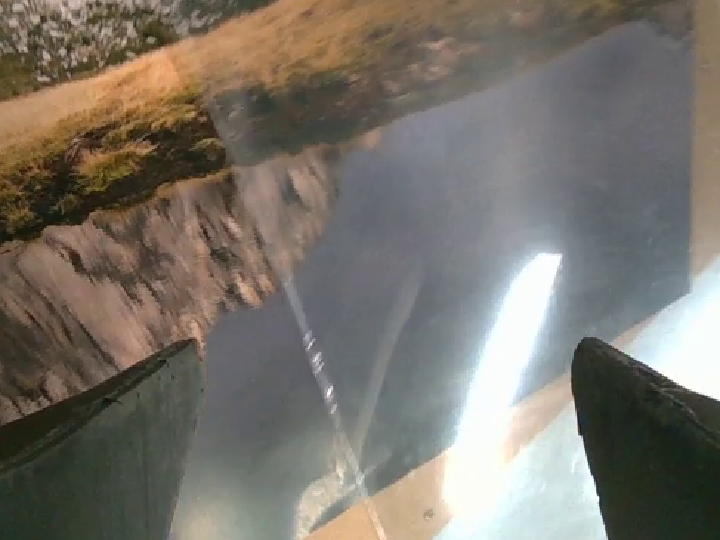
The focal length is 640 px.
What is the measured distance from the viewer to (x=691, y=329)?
30.6 centimetres

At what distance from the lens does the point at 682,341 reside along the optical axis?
12.05 inches

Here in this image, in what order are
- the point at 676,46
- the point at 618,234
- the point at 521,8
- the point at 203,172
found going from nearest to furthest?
the point at 203,172, the point at 521,8, the point at 676,46, the point at 618,234

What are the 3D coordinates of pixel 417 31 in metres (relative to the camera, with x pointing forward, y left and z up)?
(0.177, -0.016, 0.067)

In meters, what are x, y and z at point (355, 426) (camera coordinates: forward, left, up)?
(0.225, 0.001, -0.055)

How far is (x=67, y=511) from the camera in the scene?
9.0 centimetres

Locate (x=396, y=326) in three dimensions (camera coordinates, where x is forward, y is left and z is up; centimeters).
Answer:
(21.5, -1.3, -1.9)

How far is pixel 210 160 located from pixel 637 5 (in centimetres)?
15.3

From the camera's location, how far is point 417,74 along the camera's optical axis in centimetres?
18.3

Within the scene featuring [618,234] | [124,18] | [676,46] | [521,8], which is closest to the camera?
[124,18]

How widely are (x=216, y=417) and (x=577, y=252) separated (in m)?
0.146

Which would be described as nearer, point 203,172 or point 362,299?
point 203,172

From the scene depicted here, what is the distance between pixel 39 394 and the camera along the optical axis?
0.168 meters

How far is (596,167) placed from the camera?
0.230 meters

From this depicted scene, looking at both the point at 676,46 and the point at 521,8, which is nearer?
the point at 521,8

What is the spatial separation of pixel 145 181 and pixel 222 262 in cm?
3.1

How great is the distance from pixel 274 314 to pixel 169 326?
1.19 inches

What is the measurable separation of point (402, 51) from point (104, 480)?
0.132m

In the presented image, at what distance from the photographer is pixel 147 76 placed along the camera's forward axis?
15.1 centimetres

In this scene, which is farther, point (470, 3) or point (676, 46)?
point (676, 46)

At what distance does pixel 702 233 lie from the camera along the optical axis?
0.913 ft

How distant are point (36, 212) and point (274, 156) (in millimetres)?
59

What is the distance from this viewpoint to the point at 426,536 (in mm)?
270
